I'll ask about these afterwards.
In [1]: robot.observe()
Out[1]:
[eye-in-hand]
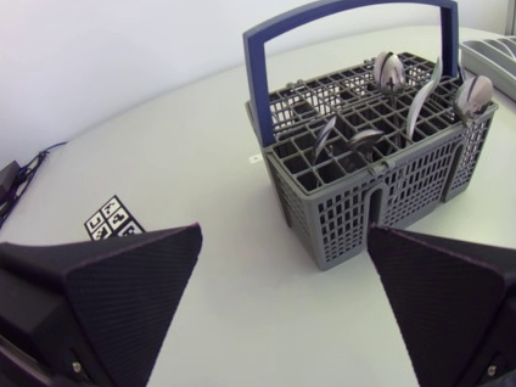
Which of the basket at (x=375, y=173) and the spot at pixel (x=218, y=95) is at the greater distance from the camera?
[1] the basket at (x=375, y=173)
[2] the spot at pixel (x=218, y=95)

2

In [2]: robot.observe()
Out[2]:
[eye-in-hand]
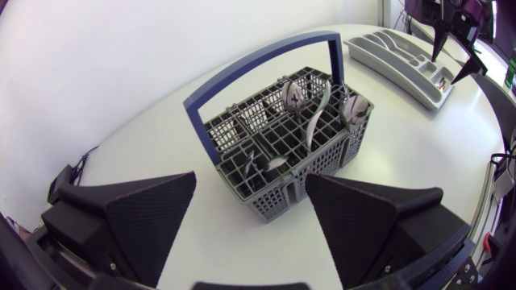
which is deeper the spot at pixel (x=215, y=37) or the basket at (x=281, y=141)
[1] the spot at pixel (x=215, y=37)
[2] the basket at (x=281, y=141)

1

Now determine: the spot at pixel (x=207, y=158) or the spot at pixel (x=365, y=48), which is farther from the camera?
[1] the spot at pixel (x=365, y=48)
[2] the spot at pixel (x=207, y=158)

1

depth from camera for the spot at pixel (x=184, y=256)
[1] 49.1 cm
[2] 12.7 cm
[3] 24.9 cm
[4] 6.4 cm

3

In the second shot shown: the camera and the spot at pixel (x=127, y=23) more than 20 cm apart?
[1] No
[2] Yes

2

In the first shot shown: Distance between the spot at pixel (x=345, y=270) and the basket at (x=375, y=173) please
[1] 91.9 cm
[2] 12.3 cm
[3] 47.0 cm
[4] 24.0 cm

2

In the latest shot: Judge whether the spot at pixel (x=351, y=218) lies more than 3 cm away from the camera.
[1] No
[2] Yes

2

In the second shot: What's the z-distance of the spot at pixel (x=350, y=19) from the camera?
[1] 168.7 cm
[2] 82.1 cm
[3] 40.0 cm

2

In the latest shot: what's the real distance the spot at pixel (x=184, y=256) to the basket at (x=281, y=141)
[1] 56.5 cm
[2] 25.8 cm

2

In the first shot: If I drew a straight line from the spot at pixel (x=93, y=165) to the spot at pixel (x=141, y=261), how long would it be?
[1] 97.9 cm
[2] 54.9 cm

2

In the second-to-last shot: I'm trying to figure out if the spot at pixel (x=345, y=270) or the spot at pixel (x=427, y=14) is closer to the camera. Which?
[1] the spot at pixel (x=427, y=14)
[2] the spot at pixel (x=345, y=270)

2

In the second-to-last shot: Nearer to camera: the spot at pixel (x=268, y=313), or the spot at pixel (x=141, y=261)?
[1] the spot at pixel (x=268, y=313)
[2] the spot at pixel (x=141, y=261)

2

